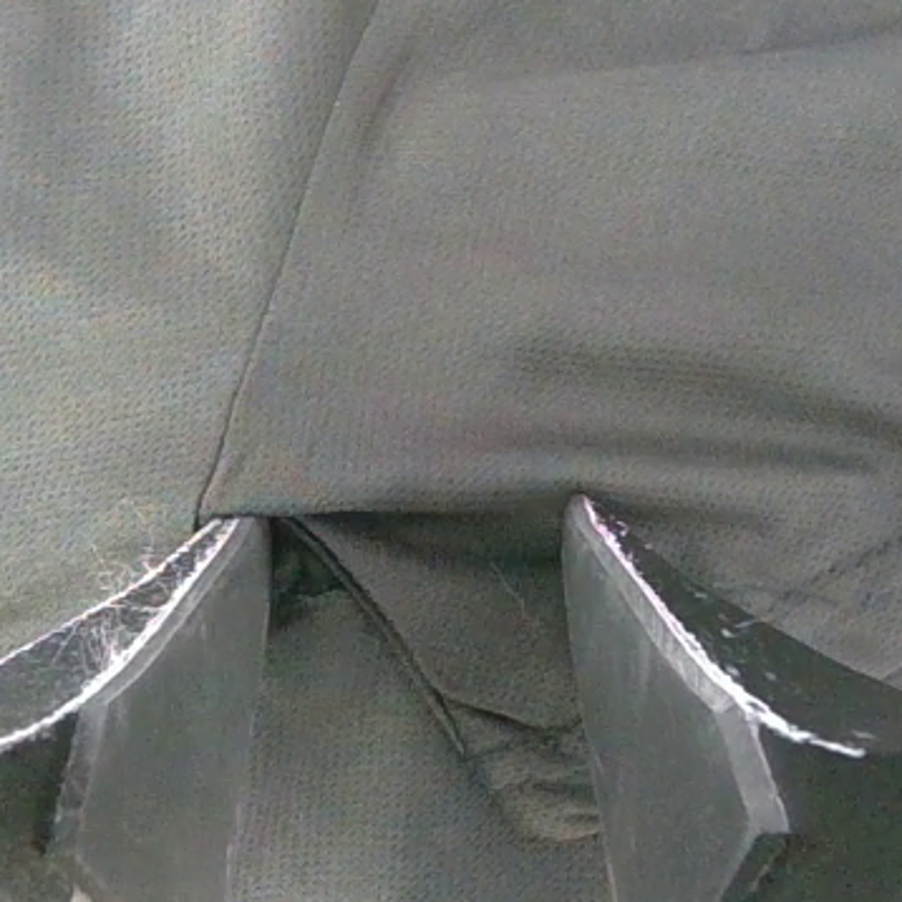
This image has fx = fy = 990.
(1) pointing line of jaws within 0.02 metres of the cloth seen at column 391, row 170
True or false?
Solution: false
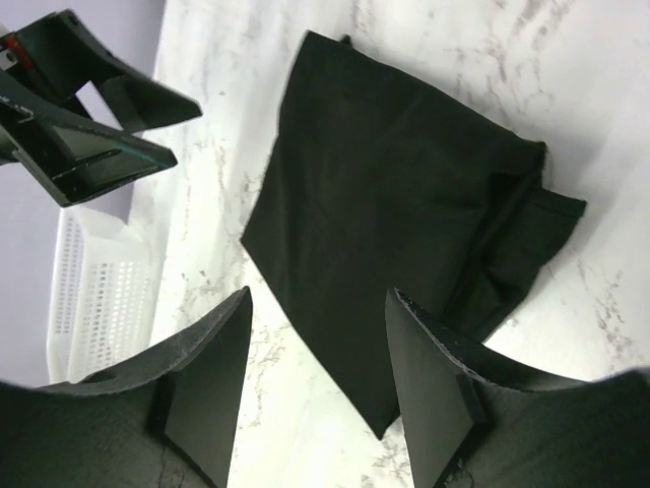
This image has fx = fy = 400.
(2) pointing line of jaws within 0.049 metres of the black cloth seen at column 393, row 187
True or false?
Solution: false
